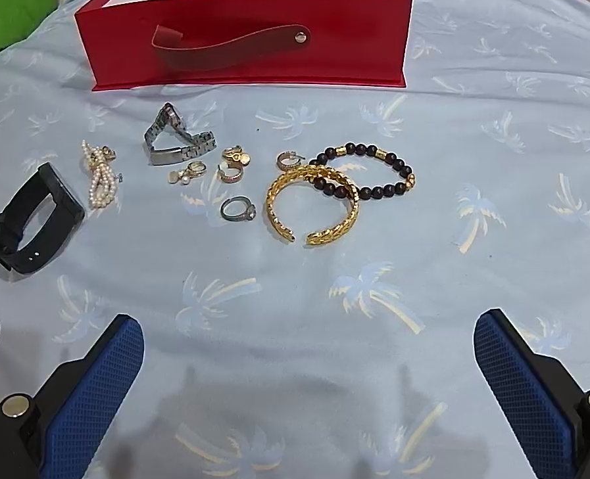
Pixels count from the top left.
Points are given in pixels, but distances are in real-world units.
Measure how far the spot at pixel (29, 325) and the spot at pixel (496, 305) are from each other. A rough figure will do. About 11 in.
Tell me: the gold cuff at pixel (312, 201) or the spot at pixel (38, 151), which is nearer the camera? I'd say the gold cuff at pixel (312, 201).
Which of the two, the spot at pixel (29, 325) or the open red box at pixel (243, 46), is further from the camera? the open red box at pixel (243, 46)
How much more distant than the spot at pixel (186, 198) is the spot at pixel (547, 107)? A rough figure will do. by 2 in
